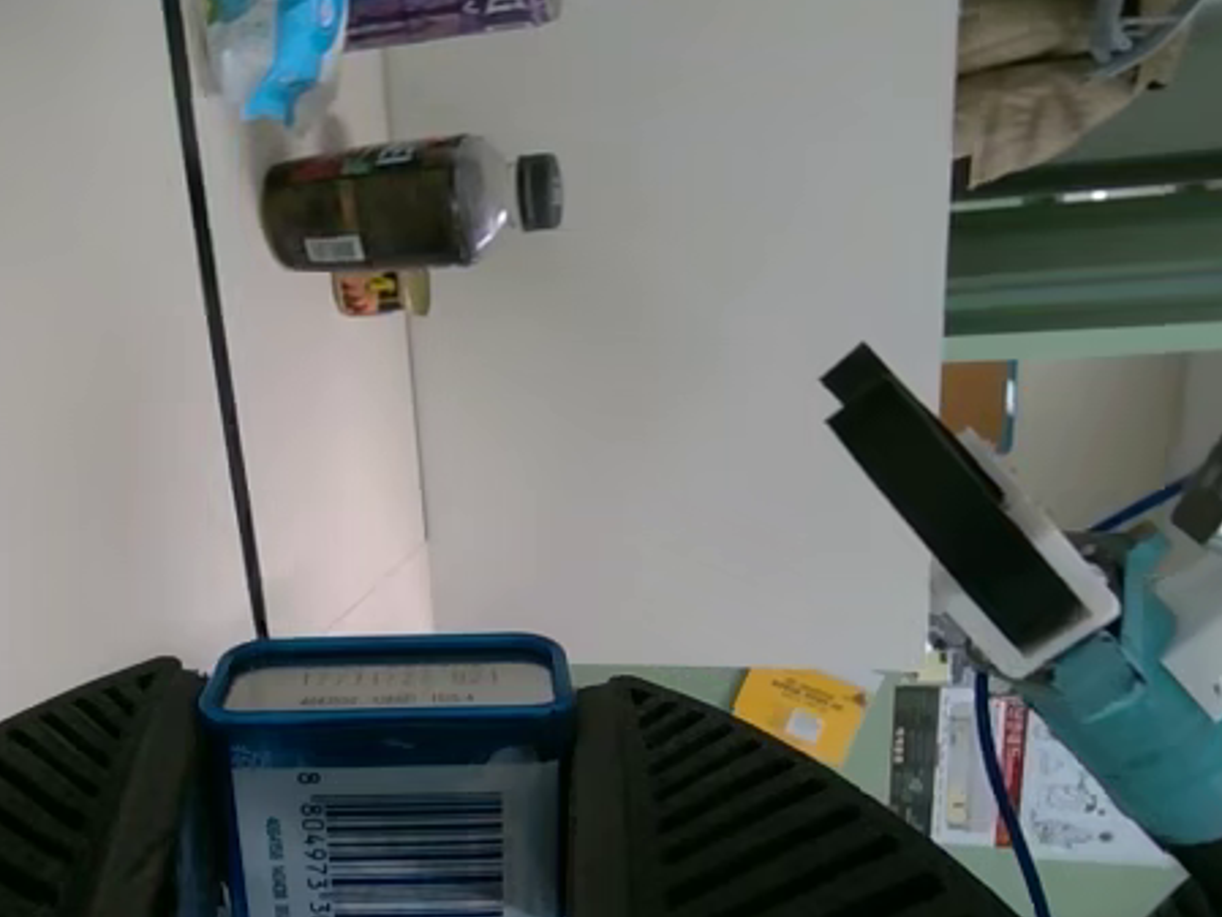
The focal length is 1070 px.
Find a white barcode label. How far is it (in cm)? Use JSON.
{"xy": [333, 251], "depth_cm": 60.3}
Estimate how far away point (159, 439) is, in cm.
50.7
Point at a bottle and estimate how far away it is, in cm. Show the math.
Pixel: (423, 199)
Edges: (261, 213), (560, 195)
Span in pixels = sqrt((560 - 261)^2 + (213 - 195)^2) = 300 px
Physical span: about 16.8 cm
Distance from the camera = focal length * physical span / span in pixels = 1070 * 16.8 / 300 = 59.9 cm
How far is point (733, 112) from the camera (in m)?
0.727
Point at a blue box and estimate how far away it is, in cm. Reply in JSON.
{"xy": [393, 763], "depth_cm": 11.3}
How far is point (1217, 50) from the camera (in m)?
1.974
